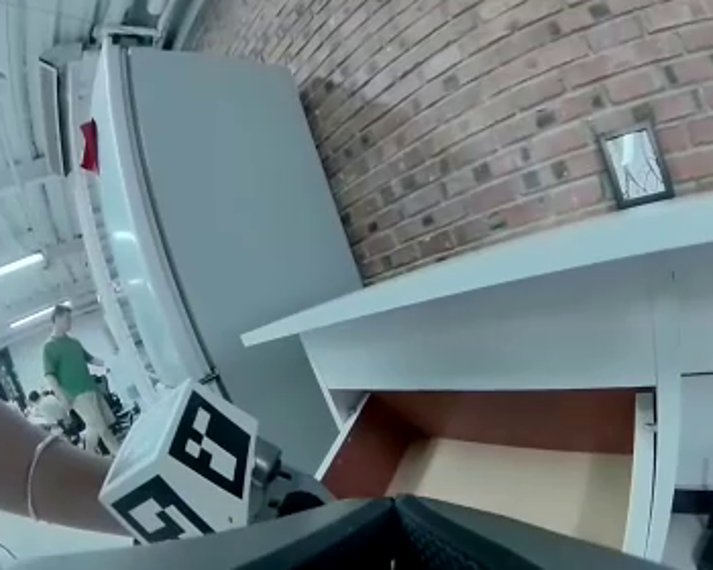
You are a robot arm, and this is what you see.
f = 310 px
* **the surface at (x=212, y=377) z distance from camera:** 593 millimeters.
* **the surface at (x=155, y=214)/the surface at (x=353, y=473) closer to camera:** The surface at (x=353, y=473).
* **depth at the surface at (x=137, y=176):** 592 millimeters.
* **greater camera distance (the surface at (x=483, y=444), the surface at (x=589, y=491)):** The surface at (x=483, y=444).
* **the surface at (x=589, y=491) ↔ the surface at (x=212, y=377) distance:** 651 millimeters.
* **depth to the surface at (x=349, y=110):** 916 millimeters.
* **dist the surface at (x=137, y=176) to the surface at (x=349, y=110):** 610 millimeters.
